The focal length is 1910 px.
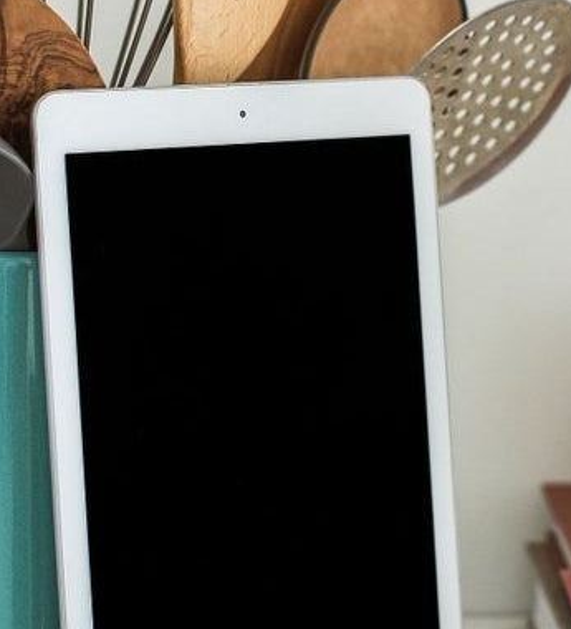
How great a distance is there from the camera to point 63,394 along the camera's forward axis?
2.37 ft

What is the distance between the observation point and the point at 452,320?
1072 mm

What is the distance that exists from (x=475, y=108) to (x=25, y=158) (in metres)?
0.22

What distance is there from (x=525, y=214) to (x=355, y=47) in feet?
0.80

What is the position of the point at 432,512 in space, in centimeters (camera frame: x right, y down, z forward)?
(6, 9, 82)

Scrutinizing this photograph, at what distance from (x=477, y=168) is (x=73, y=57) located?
0.74ft

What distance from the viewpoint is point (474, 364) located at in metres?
1.08

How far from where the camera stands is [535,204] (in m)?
1.06

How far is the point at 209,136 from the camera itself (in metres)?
0.76

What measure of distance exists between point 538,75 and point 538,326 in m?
0.23

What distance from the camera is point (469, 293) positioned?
1071 millimetres

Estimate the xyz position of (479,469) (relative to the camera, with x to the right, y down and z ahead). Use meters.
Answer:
(0.11, 0.09, 1.09)

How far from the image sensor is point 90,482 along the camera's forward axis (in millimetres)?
729

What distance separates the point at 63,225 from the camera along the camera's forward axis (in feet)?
2.39

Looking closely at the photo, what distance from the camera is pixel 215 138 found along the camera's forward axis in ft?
2.50

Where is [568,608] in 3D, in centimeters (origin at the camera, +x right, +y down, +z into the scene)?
(14, 15, 94)

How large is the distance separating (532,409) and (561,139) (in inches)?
6.0
